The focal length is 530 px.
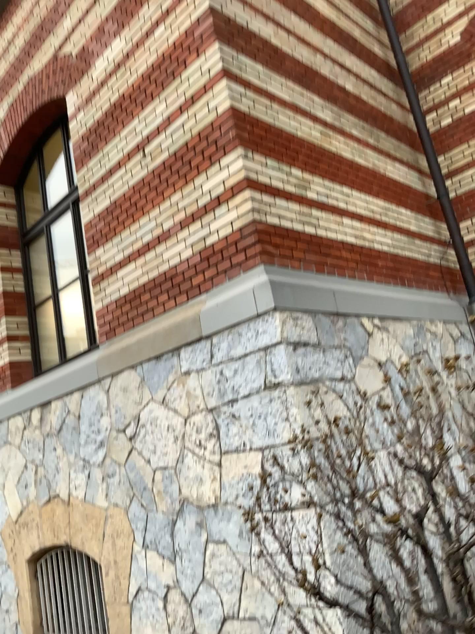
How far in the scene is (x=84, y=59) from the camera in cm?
475

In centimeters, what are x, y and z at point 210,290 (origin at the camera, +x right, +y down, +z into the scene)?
(-17, -13, 338)

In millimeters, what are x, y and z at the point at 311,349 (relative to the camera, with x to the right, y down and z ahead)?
(425, 219, 2975)

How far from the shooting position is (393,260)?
14.1 ft

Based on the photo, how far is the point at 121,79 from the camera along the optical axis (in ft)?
14.0

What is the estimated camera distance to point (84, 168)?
4648mm

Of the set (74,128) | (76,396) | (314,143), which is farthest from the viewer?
(74,128)

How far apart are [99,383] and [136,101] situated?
7.20ft

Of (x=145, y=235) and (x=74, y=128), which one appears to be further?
(x=74, y=128)

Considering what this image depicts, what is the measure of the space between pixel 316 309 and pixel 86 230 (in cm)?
238

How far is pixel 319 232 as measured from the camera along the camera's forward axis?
3650 mm

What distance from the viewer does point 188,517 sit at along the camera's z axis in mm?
3291

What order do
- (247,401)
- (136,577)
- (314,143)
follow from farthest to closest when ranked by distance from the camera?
(314,143) → (136,577) → (247,401)

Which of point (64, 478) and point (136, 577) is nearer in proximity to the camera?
point (136, 577)

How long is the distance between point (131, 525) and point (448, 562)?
8.93 ft

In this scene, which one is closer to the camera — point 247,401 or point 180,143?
point 247,401

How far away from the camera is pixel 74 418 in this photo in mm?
4348

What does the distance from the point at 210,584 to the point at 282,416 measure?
3.73ft

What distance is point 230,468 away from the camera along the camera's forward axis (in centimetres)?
307

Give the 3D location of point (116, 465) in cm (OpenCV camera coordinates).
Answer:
(-87, 113, 384)

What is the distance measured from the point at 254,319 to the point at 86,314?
81.4 inches

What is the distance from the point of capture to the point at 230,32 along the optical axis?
369cm

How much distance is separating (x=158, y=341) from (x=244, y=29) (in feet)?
7.66
